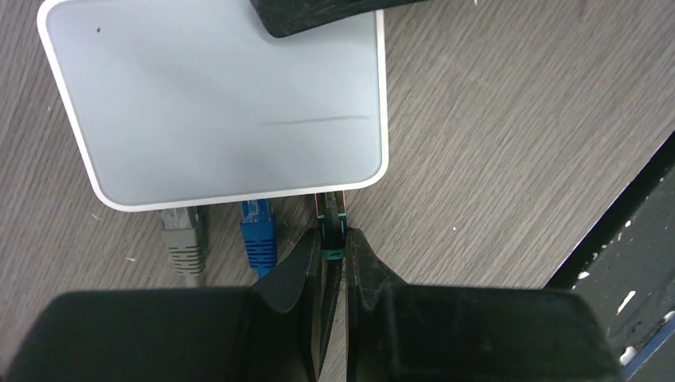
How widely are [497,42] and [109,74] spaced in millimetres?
140

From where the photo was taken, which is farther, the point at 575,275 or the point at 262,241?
the point at 575,275

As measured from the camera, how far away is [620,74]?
0.461ft

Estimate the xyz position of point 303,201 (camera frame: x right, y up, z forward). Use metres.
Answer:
(-0.014, -0.004, 0.146)

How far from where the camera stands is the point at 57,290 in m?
0.150

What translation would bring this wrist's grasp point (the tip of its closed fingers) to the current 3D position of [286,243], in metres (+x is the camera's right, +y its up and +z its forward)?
(-0.019, -0.004, 0.002)

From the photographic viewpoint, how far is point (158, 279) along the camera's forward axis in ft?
0.499

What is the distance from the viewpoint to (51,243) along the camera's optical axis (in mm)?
145

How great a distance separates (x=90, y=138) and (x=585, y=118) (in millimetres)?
191

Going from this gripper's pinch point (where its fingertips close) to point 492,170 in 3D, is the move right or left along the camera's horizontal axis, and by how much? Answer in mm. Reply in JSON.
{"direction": "right", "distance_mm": 70}

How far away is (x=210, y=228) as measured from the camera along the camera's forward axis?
0.483 feet

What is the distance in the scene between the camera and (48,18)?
10.3 cm

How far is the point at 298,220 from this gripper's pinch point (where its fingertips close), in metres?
0.015

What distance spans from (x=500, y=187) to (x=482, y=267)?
0.039 metres

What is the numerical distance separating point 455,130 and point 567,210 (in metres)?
0.067

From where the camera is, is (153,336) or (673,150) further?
(673,150)

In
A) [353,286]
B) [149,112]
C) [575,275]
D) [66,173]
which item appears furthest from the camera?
[575,275]

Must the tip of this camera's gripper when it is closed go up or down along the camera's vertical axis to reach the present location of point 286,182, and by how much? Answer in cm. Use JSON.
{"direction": "up", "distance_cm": 2.2}

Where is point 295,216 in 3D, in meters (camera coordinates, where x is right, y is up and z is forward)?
(-0.018, -0.011, 0.148)

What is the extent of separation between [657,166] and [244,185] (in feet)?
0.592

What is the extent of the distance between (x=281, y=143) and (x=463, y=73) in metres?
0.078

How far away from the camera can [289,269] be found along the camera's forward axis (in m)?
0.094

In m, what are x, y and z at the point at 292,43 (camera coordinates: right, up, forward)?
(-0.015, 0.049, 0.113)

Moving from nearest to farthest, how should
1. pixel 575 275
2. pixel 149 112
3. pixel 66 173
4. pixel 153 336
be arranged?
pixel 153 336 < pixel 149 112 < pixel 66 173 < pixel 575 275

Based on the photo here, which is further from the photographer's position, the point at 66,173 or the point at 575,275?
the point at 575,275

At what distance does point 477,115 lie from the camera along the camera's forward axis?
142 millimetres

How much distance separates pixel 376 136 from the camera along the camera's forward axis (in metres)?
0.124
